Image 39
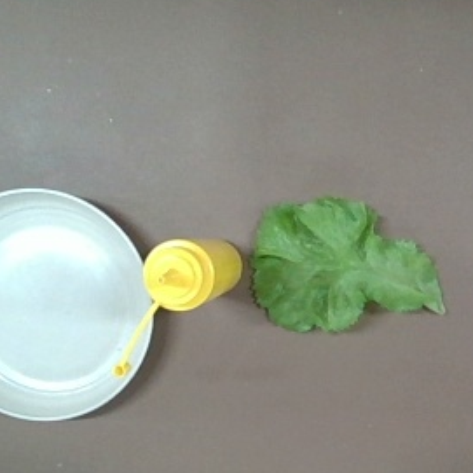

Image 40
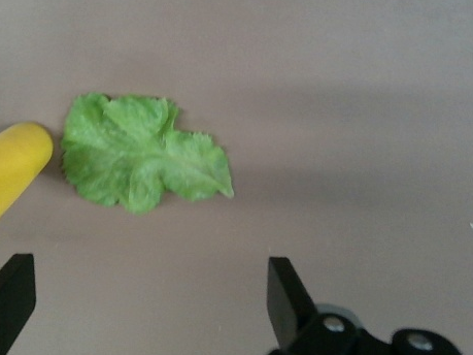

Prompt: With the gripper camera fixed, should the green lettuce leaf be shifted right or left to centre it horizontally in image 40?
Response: Right.

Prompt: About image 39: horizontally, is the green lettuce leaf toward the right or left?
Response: Right.

